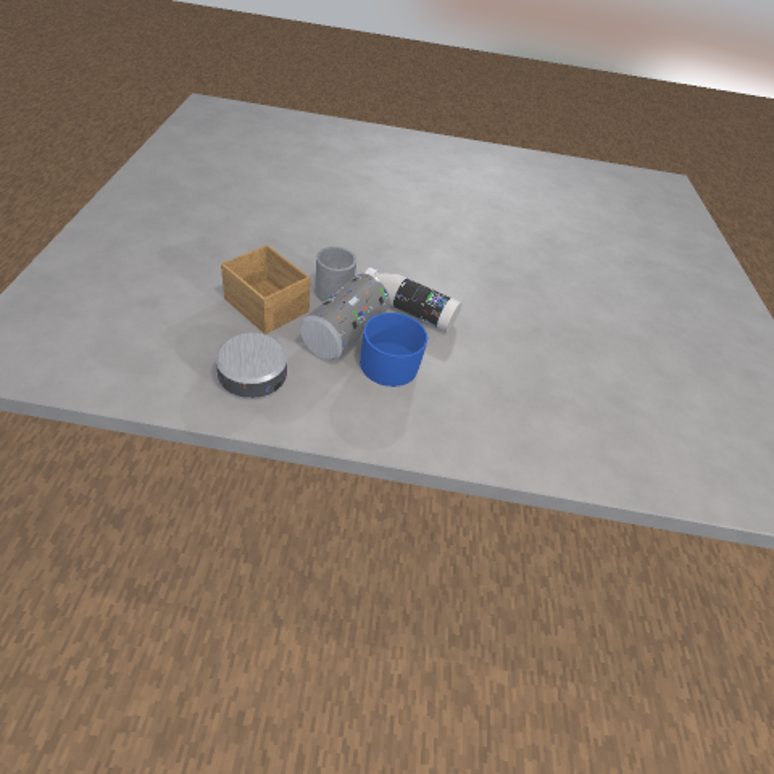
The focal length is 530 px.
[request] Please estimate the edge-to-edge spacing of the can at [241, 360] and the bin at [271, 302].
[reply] about 3.1 cm
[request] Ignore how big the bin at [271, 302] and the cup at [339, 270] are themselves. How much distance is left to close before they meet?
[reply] about 2.8 cm
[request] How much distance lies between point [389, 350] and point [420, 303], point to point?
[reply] about 8.4 cm
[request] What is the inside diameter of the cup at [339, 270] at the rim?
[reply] about 4.8 cm
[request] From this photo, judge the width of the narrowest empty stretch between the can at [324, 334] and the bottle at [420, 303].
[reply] about 2.0 cm
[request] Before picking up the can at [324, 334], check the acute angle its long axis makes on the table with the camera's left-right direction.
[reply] about 58°
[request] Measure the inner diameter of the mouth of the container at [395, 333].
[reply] about 7.5 cm
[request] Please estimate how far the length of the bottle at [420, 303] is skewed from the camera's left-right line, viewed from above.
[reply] about 29°
